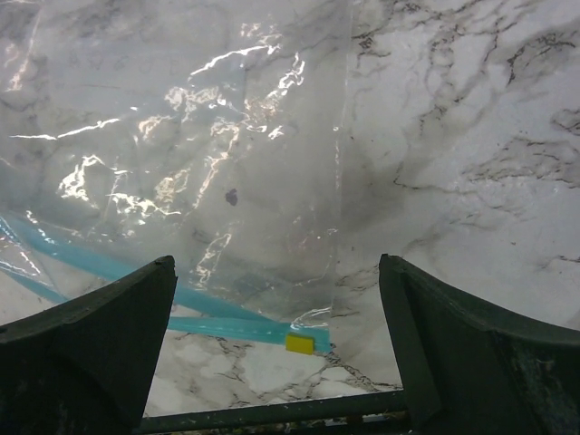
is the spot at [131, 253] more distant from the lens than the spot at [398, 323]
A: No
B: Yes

B

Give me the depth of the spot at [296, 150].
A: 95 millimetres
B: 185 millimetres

B

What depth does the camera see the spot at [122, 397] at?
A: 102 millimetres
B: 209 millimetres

A

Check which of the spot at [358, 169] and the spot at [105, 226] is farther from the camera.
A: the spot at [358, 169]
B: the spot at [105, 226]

B

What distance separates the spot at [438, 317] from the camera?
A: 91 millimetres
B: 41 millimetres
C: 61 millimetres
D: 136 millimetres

A

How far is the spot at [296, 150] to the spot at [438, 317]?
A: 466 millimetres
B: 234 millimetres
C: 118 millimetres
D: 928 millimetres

C

